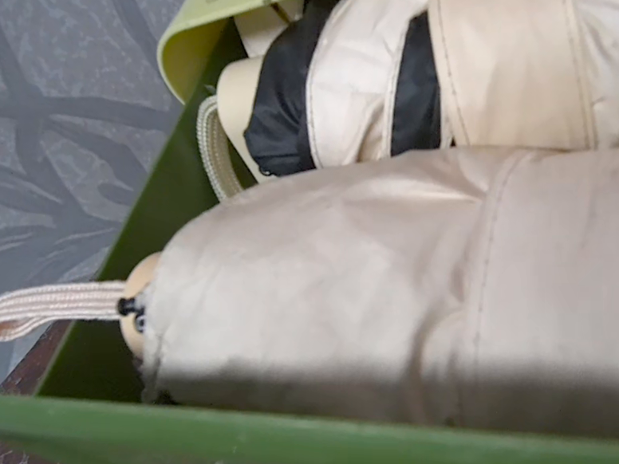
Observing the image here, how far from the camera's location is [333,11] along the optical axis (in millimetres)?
132

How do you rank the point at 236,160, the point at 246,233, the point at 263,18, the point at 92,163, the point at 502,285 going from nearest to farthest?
the point at 502,285
the point at 246,233
the point at 263,18
the point at 236,160
the point at 92,163

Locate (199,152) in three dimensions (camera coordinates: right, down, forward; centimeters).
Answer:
(-3.2, -2.3, 17.8)

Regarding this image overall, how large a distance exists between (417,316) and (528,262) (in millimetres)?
20

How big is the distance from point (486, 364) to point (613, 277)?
2.2 cm

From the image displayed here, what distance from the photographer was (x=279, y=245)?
0.103 metres

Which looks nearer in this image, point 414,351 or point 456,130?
point 414,351

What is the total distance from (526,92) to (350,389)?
62mm

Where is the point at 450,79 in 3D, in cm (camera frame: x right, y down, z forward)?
(2.9, -2.9, 10.7)

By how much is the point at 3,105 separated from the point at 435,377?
0.579 m

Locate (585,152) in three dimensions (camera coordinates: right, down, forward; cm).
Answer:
(4.9, -1.3, 8.9)

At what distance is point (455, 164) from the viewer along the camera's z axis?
0.101 metres

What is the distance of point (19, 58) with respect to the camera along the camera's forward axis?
0.563 meters

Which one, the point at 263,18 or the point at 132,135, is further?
the point at 132,135

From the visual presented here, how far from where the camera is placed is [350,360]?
90mm

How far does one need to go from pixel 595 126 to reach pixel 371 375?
61 mm

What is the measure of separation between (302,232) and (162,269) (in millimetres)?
30

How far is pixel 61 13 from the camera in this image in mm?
575

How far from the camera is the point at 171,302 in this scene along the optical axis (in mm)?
110

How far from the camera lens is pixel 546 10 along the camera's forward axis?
3.73 inches

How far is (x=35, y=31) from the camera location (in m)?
0.566

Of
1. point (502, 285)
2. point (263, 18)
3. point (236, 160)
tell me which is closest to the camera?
point (502, 285)

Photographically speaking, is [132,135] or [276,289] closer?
[276,289]
